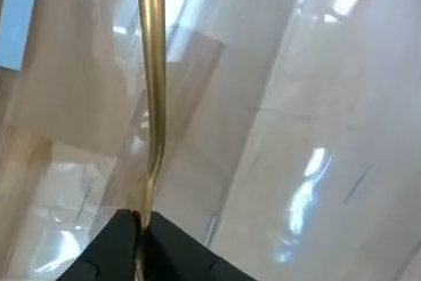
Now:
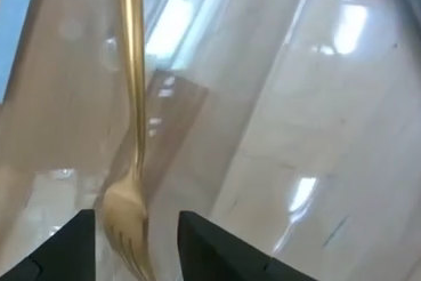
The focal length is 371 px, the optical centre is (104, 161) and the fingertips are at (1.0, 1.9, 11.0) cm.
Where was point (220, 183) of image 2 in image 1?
[244, 142]
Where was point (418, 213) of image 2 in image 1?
out of view
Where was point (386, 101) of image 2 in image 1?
[404, 46]
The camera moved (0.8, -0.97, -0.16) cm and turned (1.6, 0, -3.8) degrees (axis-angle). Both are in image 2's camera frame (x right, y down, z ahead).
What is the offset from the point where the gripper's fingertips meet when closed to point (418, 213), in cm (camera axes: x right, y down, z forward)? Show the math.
In image 1: out of view, so can't triangulate
Estimated depth ≈ 16.9 cm
Right of the camera ≈ 14.5 cm
Down from the camera ≈ 2.4 cm
From the fingertips = (right, down, depth) − fingertips = (14.5, 2.4, 16.9) − (1.0, 1.9, 11.0) = (13.5, 0.5, 5.9) cm
Between the fingers? no
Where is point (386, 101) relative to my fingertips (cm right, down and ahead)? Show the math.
In image 1: (404, 46)
Lens distortion: small
Without the rotation = (404, 46) rotated by (-1.6, 0, 3.8) degrees = (408, 77)
Shift in y = 77 − 101 = -24 px
Pixels from centre = 77 − 161 = -84 px
Depth = (focal length × move down − pixels from centre × move ahead) ÷ shift = (371 × (-0.97) − (-84) × (-0.16)) ÷ (-24) = (-359.87 − 13.44) ÷ (-24) = -373.31 ÷ (-24) = 15.6 cm
Right of the camera = (x − centre x) × depth ÷ focal length = (386 − 104) × 15.6 ÷ 371 = 11.9 cm
Down from the camera = (y − centre y) × depth ÷ focal length = (101 − 161) × 15.6 ÷ 371 = -2.5 cm
From the fingertips = (right, down, depth) − fingertips = (11.9, -2.5, 15.6) − (1.0, 1.9, 11.0) = (10.9, -4.4, 4.6) cm
Between the fingers? no
